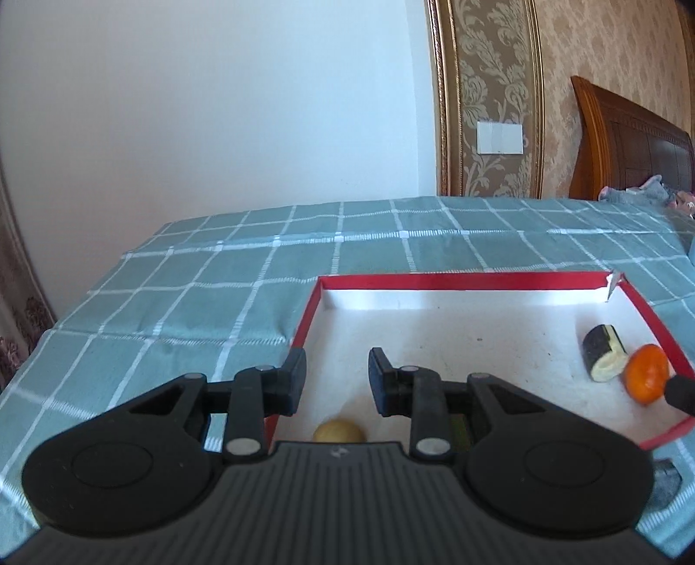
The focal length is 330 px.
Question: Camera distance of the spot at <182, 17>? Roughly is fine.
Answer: Around 53 cm.

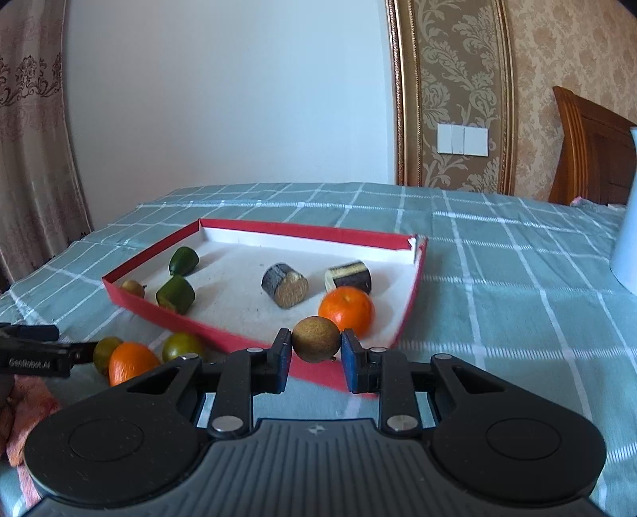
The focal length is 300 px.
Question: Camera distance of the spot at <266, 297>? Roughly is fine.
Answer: Around 29 cm.

